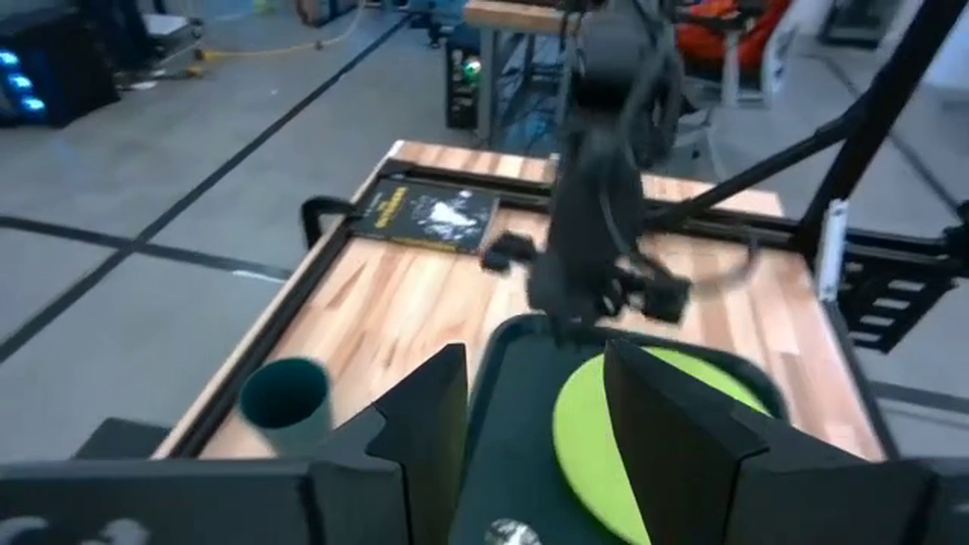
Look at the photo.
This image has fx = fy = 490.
the cup @ (283,395) in-plane gripper correction: left: 0.215 m, down: 0.221 m
the tray @ (517,489) distance (gripper tips): 0.430 m
the cup @ (283,395) forward separation from fingertips along the tool axis: 0.318 m
